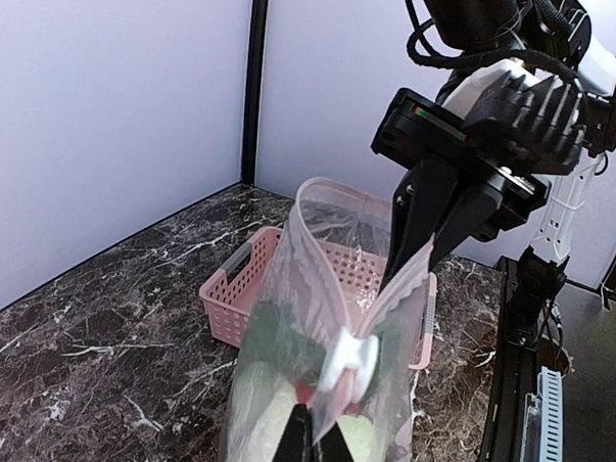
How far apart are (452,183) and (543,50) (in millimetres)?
141

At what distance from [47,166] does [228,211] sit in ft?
1.385

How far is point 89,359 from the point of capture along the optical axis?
392mm

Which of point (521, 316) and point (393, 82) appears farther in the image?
point (393, 82)

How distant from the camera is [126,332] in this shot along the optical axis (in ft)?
1.468

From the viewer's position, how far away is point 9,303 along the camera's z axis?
0.453 meters

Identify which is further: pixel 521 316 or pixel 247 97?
pixel 247 97

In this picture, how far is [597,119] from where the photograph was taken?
0.266 feet

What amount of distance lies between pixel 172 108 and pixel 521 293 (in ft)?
2.582

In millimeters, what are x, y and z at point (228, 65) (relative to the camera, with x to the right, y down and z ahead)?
(-199, -413, 797)

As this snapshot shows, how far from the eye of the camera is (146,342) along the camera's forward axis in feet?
1.444

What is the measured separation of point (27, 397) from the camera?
12.32 inches

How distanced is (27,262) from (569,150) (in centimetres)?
70.1

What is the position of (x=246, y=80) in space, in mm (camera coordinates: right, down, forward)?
(-165, -406, 877)

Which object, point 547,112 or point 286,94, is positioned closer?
point 547,112

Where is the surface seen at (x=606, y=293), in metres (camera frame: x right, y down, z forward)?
(0.711, 0.149, 0.615)

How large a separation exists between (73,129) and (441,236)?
606 mm

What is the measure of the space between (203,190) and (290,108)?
311 mm

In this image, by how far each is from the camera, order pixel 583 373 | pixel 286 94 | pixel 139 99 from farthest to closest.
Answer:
pixel 286 94 > pixel 139 99 > pixel 583 373

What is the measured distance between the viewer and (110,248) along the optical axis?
0.648 meters

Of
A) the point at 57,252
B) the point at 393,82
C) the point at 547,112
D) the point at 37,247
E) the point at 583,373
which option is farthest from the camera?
the point at 393,82

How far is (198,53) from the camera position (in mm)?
698

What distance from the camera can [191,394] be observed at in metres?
0.383
